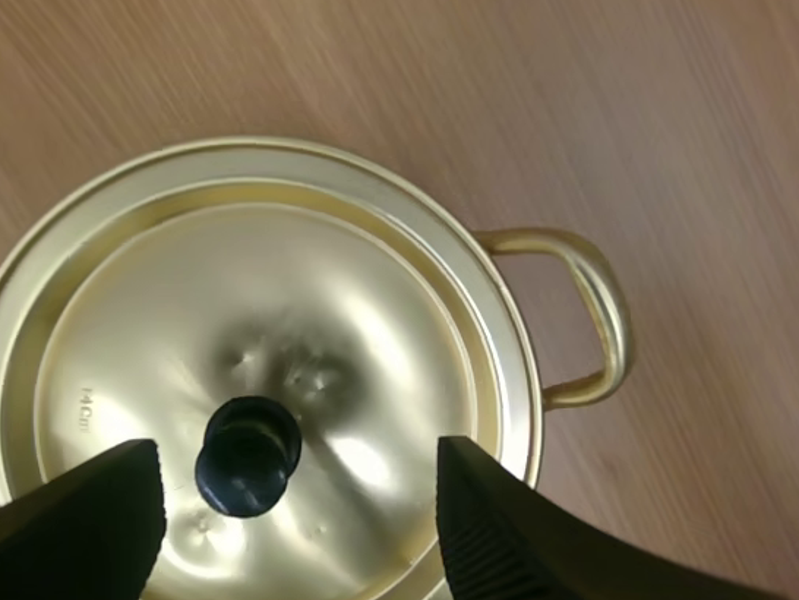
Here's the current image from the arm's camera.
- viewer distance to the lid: 6.5in
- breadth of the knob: 1.0in
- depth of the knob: 5.5in
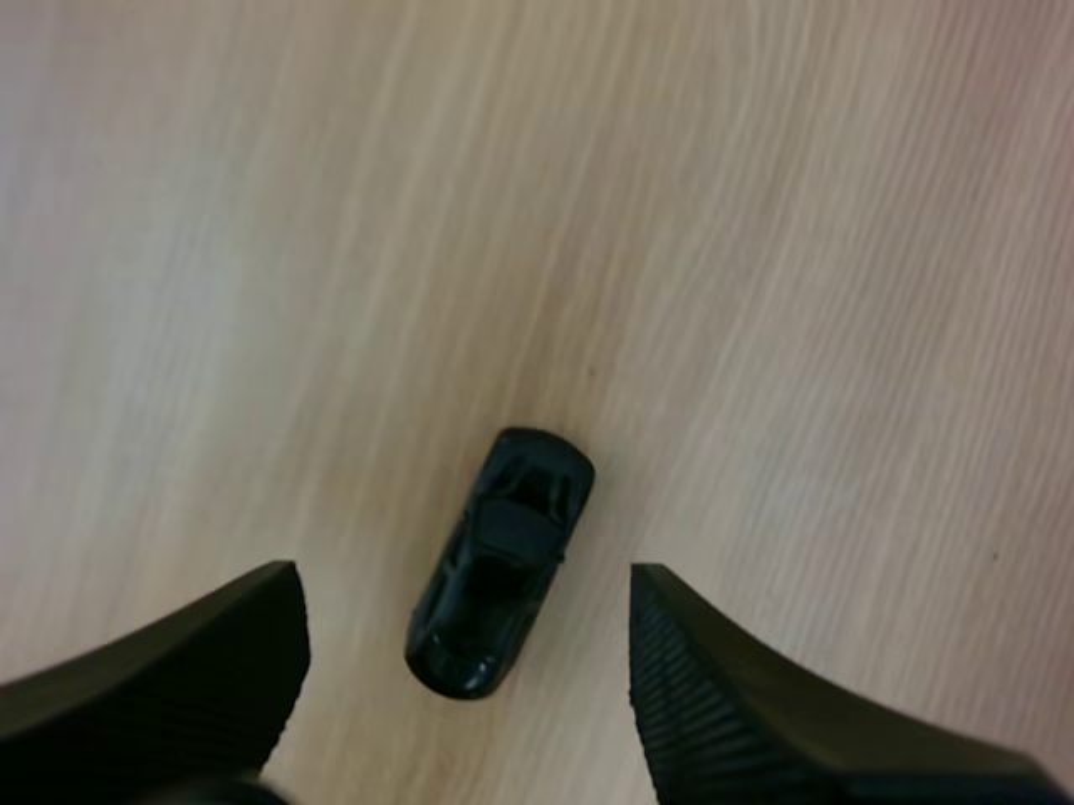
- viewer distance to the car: 6.3in
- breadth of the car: 1.1in
